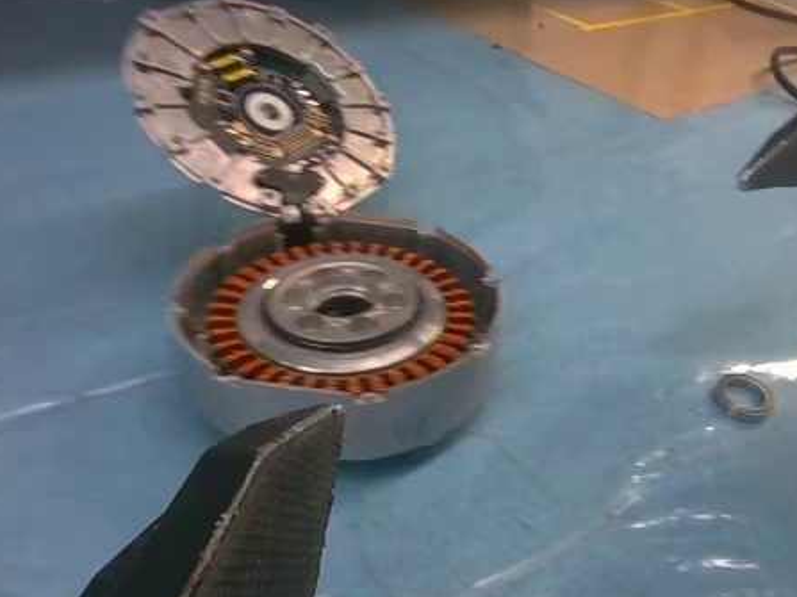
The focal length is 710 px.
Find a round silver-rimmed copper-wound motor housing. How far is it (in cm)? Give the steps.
Location: (369, 319)
Edges: (175, 318), (491, 353)
Span in the image = sqrt((491 - 175)^2 + (353 - 318)^2) = 318 px
Actual span ≈ 8.8 cm
Distance from the camera = focal length * actual span / span in the image = 710 * 8.8 / 318 = 19.6 cm
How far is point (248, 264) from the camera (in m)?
0.23
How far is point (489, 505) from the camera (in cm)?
19.2
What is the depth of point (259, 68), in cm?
25.3
